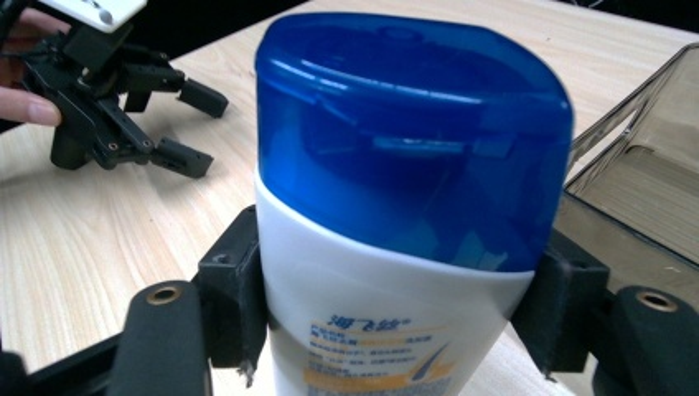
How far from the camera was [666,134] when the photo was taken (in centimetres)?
24.2

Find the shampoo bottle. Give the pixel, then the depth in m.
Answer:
(388, 273), 0.059 m

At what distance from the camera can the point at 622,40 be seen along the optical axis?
347mm

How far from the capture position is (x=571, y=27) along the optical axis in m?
0.37

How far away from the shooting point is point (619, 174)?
0.799ft

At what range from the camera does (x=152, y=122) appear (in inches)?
14.08

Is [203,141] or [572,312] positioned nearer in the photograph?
[572,312]

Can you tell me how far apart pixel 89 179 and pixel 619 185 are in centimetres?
41.6

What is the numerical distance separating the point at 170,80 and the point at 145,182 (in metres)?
0.09

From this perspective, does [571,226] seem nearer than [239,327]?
No

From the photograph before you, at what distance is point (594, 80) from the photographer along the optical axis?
314 millimetres

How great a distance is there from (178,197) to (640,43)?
1.449ft

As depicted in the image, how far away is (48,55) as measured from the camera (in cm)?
23.7

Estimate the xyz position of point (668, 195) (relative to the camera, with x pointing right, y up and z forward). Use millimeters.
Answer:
(204, 1, 228)

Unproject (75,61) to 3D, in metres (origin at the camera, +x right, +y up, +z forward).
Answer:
(-0.187, 0.092, 0.242)

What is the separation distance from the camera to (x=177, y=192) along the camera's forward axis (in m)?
0.29

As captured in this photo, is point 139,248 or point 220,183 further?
point 220,183

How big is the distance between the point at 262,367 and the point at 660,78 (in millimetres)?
292
